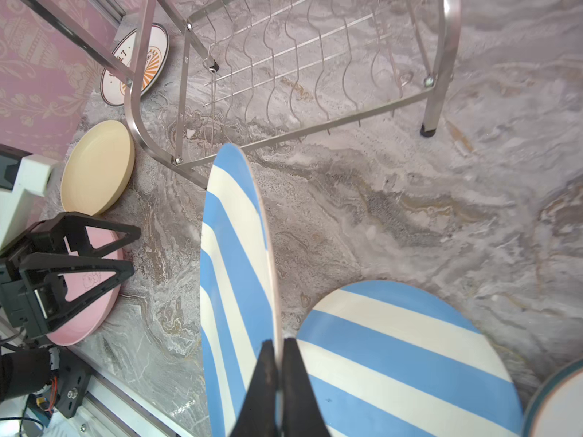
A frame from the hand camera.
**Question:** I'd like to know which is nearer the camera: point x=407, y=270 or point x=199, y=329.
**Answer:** Point x=407, y=270 is closer to the camera.

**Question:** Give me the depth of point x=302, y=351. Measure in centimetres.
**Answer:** That's 28.9 centimetres.

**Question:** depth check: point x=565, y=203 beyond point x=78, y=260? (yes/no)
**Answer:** yes

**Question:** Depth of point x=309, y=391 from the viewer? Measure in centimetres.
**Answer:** Somewhere near 7.0 centimetres.

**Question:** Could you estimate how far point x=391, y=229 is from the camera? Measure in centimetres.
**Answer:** The depth is 29.3 centimetres.

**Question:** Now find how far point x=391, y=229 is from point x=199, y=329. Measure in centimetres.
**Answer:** Somewhere around 28.4 centimetres.

